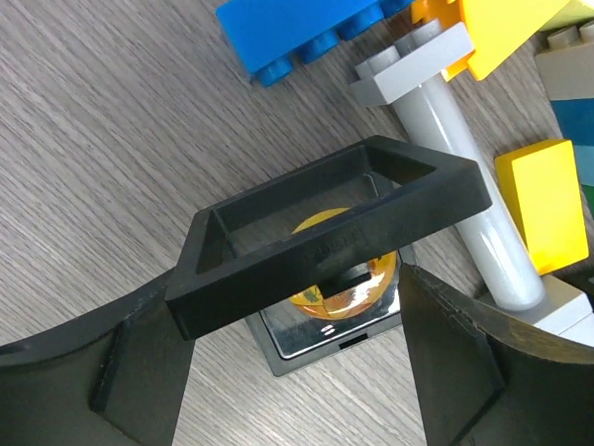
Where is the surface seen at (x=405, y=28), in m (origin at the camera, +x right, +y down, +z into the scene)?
(0.039, -0.070, 0.152)

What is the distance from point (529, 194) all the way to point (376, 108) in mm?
67

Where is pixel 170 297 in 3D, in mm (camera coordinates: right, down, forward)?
(-25, 15, 86)

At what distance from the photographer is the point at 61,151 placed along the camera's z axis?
0.149 meters

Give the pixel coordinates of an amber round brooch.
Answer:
(352, 292)

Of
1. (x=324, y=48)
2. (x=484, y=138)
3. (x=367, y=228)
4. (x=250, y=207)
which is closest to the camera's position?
(x=367, y=228)

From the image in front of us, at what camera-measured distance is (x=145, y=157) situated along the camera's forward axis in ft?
0.501

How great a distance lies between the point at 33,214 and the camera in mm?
153

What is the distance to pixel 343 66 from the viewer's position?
0.153 meters

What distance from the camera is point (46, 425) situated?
62 mm

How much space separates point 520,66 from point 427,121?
5.5 cm

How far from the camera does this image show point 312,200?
0.495 ft

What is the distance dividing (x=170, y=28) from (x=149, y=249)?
7.8cm

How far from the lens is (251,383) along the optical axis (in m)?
0.178

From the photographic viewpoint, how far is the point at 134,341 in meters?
0.092

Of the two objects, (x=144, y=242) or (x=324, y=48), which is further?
(x=144, y=242)

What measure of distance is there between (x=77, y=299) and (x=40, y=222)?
0.031m

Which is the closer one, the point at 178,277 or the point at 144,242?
the point at 178,277
